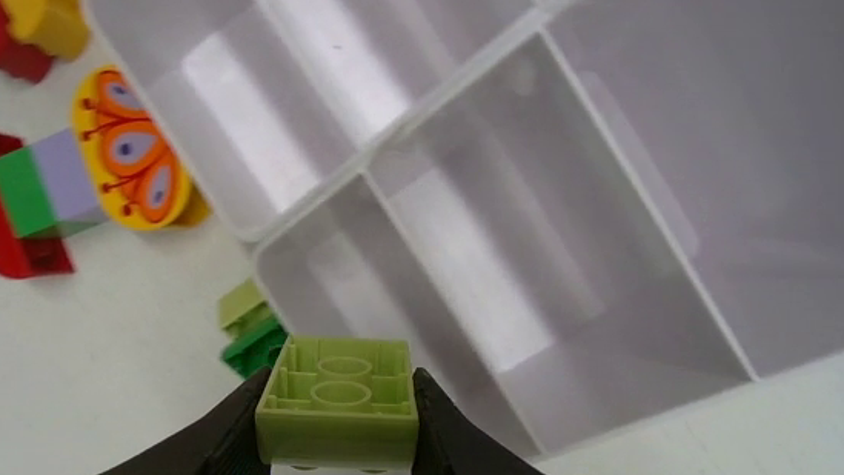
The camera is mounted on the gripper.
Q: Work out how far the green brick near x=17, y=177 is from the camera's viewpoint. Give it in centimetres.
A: Approx. 23.4 centimetres.
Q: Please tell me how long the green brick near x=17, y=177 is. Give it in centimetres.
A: Approx. 3.4 centimetres.
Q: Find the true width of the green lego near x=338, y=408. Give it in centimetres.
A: Approx. 3.1 centimetres.
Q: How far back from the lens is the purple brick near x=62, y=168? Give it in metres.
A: Approx. 0.231 metres.
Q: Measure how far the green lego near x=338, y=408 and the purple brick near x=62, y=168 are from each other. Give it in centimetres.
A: Approx. 17.6 centimetres.
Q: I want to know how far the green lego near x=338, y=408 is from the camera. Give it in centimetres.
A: Approx. 11.9 centimetres.
